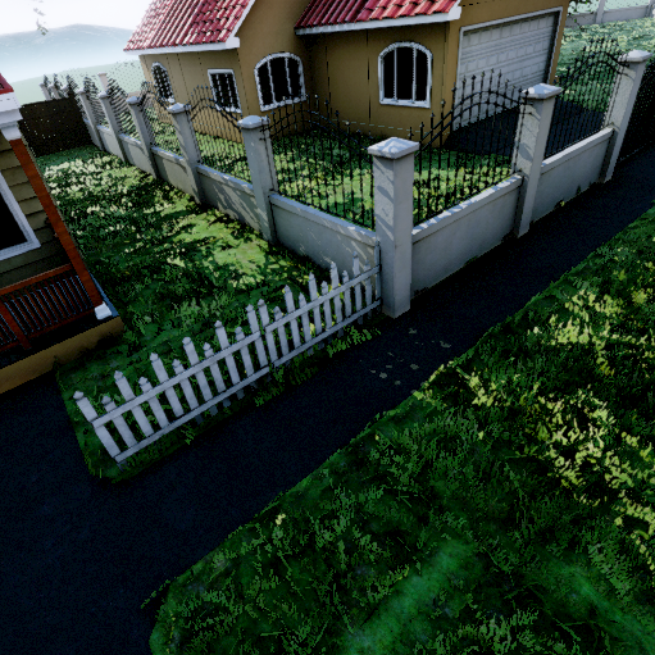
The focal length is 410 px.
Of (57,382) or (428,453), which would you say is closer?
(428,453)

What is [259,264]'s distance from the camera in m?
7.65

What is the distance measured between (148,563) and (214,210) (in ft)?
26.1

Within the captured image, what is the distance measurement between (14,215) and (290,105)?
36.7 ft

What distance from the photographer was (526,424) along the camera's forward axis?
451 centimetres

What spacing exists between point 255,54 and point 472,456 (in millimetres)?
14105

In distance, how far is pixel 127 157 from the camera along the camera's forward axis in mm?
14440

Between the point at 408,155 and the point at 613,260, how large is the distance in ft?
14.0

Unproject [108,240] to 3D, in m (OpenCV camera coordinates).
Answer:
(-5.02, -2.00, 9.03)

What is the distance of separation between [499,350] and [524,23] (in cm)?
1213

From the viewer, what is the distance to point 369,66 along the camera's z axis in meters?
12.5

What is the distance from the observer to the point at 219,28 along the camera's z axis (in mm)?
12322

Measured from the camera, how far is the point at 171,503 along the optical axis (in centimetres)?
420

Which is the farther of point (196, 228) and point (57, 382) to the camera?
point (196, 228)

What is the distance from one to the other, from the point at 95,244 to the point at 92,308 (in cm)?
383

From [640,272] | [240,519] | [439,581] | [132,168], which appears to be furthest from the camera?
[132,168]

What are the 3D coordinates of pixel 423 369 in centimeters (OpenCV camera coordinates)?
(121, 52, 532)

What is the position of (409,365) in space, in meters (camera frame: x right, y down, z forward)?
(1.04, 0.48, 5.40)

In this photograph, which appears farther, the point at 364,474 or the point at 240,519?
the point at 364,474

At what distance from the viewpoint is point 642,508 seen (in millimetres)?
3933

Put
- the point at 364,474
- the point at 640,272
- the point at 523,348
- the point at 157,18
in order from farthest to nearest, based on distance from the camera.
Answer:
1. the point at 157,18
2. the point at 640,272
3. the point at 523,348
4. the point at 364,474

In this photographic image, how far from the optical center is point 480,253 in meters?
7.29

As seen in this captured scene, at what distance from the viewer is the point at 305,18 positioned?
1305 cm
